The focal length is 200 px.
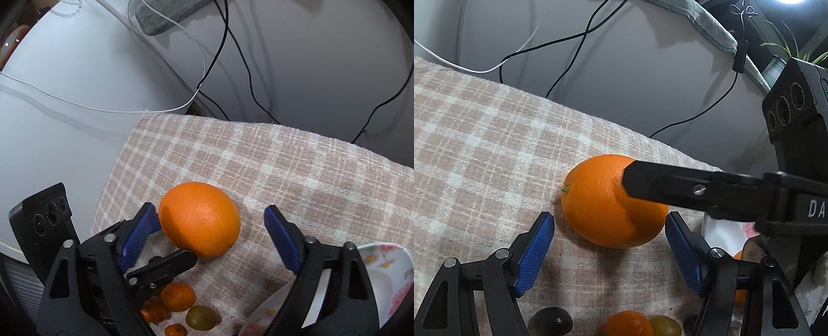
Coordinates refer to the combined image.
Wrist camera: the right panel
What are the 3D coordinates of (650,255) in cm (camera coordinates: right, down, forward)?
(2.8, 8.0, 16.4)

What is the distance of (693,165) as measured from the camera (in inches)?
11.38

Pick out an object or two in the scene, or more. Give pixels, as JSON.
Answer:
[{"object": "potted plant", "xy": [775, 68]}]

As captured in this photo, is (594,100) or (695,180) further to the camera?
(594,100)

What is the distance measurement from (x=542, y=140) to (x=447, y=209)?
0.102 meters

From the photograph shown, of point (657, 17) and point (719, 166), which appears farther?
point (719, 166)

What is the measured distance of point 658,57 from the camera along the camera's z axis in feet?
0.992

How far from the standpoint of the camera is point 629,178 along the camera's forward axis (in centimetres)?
9.4

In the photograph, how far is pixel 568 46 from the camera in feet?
0.905

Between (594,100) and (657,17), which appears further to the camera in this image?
(594,100)

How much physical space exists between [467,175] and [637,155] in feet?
0.577

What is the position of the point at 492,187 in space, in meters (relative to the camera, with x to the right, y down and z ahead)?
(-0.092, 0.014, 0.117)

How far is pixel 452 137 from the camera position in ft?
0.364

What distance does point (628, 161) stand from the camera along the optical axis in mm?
118

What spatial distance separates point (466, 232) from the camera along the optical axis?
0.300 feet

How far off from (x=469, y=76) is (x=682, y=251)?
243mm

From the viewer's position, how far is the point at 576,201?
0.106 meters

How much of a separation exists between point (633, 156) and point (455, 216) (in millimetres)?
185
